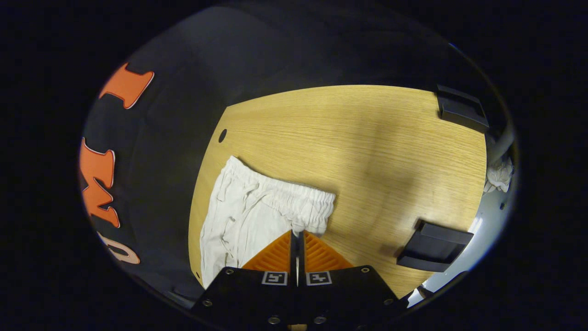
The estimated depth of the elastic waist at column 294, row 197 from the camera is 19.4 cm.
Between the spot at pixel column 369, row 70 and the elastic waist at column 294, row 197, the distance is 66.9 cm.
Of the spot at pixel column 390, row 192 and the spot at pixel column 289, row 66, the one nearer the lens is the spot at pixel column 390, row 192.
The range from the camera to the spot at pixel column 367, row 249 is 12.9 cm.
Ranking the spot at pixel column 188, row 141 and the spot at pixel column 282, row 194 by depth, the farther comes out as the spot at pixel column 188, row 141.
